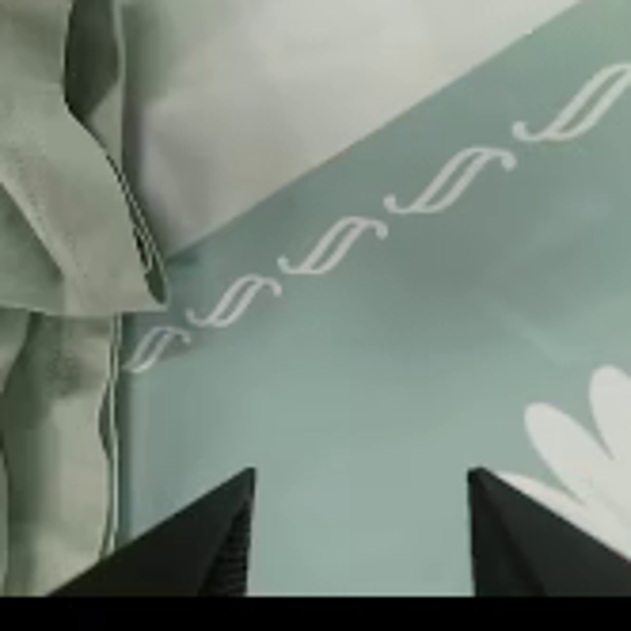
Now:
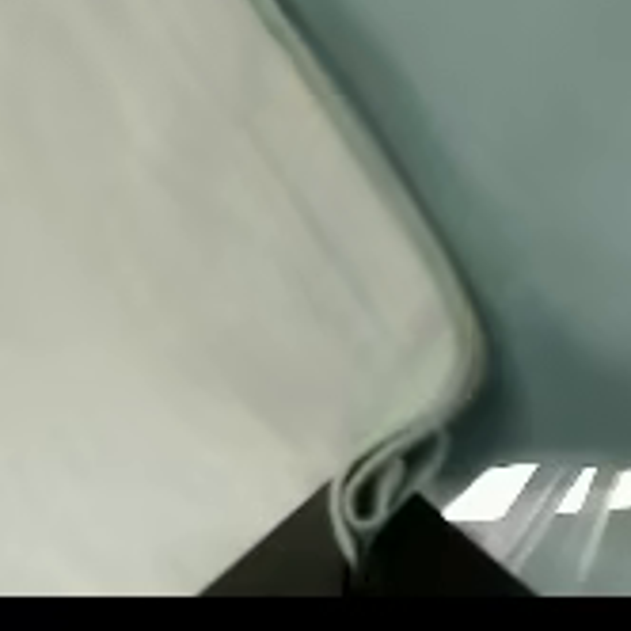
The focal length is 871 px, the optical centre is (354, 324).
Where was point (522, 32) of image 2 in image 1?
[371, 410]
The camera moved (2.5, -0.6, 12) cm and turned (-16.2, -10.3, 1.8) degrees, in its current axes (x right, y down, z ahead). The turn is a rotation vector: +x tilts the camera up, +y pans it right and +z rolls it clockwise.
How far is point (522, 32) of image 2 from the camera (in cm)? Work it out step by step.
Same point in image 1: (371, 410)
Lens distortion: small
Corrected for the turn = (371, 410) rotated by (16.2, 10.3, -1.8) degrees = (531, 157)
Parallax in y = 157 - 32 = 125 px
Pixels from centre = 157 - 324 = -167 px
Depth = (focal length * move down - pixels from centre * move ahead) / parallax = (871 * (-0.6) - (-167) * 12) / 125 = (-522.6 - (-2004)) / 125 = 1481.4 / 125 = 11.9 cm
